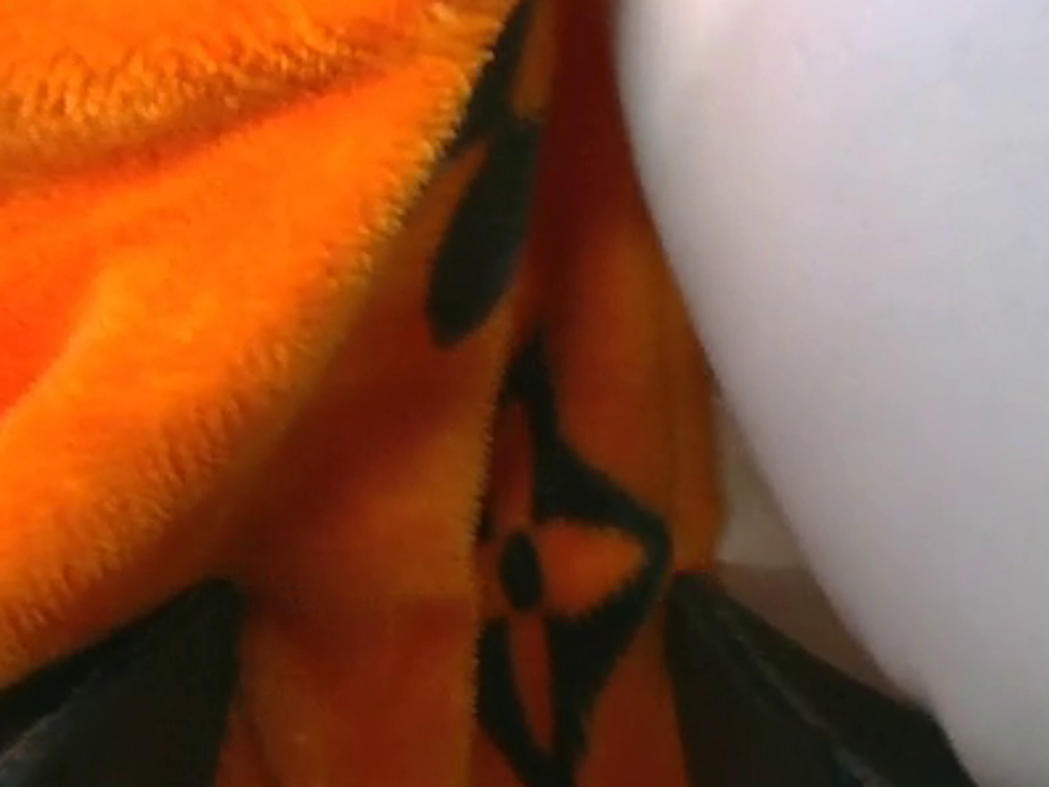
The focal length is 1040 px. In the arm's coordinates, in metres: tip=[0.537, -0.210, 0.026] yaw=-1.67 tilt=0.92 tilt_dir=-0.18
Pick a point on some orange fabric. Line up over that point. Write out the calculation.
Orange fabric: at (101, 208)
Going straight down, the gripper lands at: (453, 600)
Gap right in the image ≈ -0.035 m
Gap up in the image ≈ 0.040 m
Image right, in the arm's axes = (cos(yaw), sin(yaw)) = (cos(-1.67), sin(-1.67)) = (-0.099, -0.995)
Image up, in the arm's axes = (-sin(yaw), cos(yaw)) = (0.995, -0.099)
Move = gap right × image right + gap up × image up = -0.035 × (-0.099, -0.995) + 0.040 × (0.995, -0.099) = (0.043, 0.031) m
Goal = tip + move = (0.537, -0.210) + (0.043, 0.031) = (0.580, -0.179) m
Distance to move = √(0.043² + 0.031²) = 0.053 m
Lined up to begin with (within 0.02 m)? 0.053 ≥ 0.02, so no
